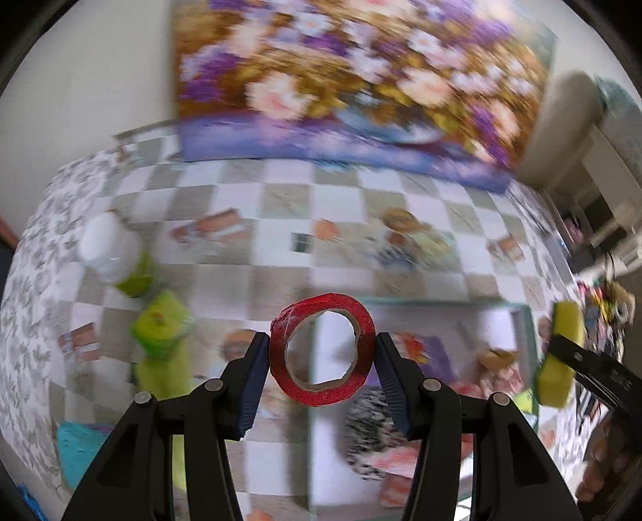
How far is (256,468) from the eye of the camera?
17.7 centimetres

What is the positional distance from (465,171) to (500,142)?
0.310 feet

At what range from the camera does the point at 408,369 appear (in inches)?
3.31

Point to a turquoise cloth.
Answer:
(78, 449)

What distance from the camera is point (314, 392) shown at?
0.105 meters

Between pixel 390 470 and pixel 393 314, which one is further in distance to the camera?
pixel 393 314

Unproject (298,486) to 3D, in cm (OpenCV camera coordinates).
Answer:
(-2.1, 20.5, 17.3)

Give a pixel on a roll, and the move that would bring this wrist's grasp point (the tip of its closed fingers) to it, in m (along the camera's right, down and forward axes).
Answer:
(323,350), offset (0.004, 0.038, 0.100)

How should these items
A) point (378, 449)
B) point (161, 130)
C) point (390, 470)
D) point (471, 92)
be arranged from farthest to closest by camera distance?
point (161, 130)
point (471, 92)
point (378, 449)
point (390, 470)

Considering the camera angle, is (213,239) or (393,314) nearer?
(393,314)

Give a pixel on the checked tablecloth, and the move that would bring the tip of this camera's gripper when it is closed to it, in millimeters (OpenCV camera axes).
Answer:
(281, 200), offset (-49, -130, 171)

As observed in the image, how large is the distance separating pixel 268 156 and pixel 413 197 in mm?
223

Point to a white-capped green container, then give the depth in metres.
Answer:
(116,257), 0.164 metres

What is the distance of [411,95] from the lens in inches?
10.13

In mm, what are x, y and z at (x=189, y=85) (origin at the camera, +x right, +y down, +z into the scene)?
(-179, -261, 227)

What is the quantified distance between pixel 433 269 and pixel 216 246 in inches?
10.40

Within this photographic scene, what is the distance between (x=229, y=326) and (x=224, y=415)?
0.594ft

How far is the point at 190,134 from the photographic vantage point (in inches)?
11.24

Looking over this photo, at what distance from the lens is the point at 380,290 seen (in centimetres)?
26.6

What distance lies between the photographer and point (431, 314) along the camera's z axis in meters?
0.257

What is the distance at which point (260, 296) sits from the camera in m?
0.250

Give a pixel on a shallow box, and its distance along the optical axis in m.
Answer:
(441, 307), 0.261 m
